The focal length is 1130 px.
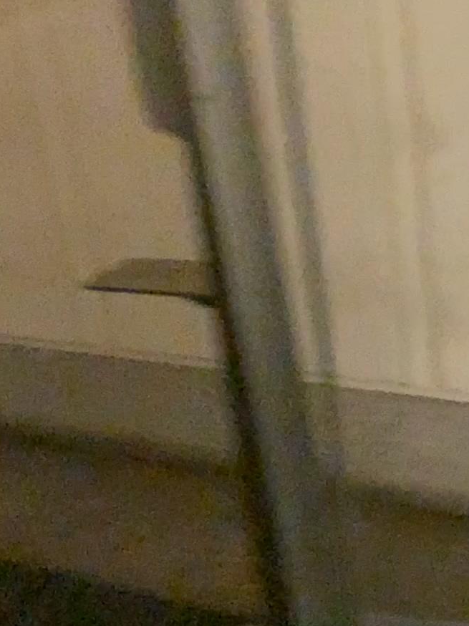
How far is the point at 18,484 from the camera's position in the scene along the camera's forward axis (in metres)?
2.95

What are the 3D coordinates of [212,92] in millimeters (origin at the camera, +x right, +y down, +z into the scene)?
(-30, -303, 1548)

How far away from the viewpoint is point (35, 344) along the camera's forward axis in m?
3.14

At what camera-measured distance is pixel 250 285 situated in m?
1.65

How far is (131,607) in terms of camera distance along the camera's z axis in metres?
2.38

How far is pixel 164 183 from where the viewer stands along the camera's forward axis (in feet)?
8.67

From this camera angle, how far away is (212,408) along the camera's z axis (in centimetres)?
286

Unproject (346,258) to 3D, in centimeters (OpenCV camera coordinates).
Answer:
(24, -12, 243)

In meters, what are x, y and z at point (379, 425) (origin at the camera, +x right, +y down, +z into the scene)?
(0.33, 0.26, 2.57)

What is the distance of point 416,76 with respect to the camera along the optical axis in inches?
85.7

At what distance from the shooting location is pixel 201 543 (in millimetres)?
2571

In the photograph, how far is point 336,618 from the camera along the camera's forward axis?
180cm
